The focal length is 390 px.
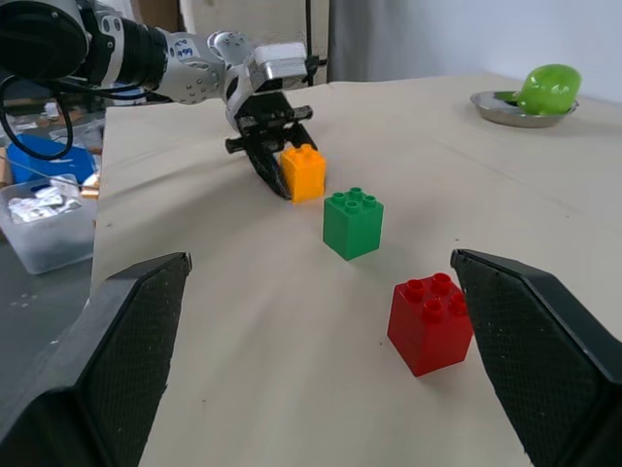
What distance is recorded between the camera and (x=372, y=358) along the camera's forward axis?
0.681 ft

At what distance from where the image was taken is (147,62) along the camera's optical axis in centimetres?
34.0

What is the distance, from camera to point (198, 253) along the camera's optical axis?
0.291 metres

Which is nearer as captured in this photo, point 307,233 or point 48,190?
point 307,233

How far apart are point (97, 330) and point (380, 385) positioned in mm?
162

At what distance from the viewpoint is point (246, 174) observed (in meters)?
0.405

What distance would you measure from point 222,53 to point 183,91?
2.23 inches

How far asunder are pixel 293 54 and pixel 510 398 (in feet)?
1.037

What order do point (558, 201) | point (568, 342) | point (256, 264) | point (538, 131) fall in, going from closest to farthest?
point (568, 342), point (256, 264), point (558, 201), point (538, 131)

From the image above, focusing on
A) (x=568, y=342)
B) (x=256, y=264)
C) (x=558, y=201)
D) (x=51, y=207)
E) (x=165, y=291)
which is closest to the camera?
(x=568, y=342)

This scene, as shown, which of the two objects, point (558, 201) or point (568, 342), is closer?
point (568, 342)

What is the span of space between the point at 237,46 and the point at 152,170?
0.525 ft

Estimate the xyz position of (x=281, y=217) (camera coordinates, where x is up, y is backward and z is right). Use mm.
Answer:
(13, -334, -21)

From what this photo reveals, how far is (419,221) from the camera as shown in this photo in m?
0.325

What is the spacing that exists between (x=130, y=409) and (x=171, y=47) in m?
0.369

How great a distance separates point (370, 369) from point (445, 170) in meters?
0.278

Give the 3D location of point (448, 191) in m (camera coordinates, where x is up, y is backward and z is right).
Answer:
(0.040, -0.371, 0.138)

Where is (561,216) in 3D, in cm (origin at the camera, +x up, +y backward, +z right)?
(1.4, -32.7, 22.0)

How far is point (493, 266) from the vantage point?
86mm

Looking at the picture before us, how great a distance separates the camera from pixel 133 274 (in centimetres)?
7.9

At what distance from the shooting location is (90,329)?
2.48 inches

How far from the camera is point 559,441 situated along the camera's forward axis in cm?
6.4
